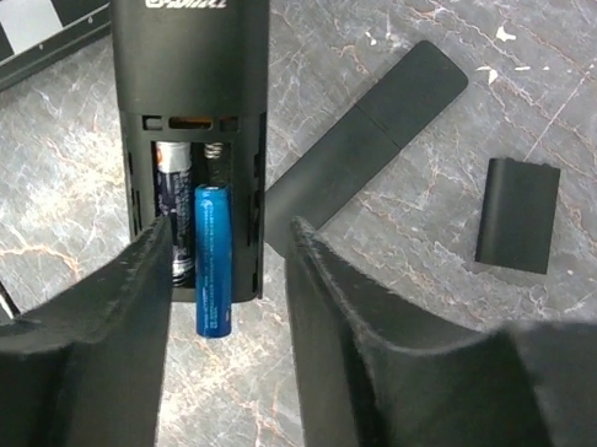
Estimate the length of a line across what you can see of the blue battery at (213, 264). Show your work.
Physical size ≈ 4.3 cm
Endpoints: (213, 187), (213, 337)
Size in pixels = 337 - 187 = 150 px
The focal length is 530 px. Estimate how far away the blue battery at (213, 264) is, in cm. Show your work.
Distance = focal length · physical size / size in pixels = 530 · 4.3 / 150 = 15.2 cm
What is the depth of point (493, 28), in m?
0.31
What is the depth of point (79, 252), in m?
0.34
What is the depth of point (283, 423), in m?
0.33
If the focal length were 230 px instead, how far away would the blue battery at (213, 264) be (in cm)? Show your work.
Distance = focal length · physical size / size in pixels = 230 · 4.3 / 150 = 6.6 cm
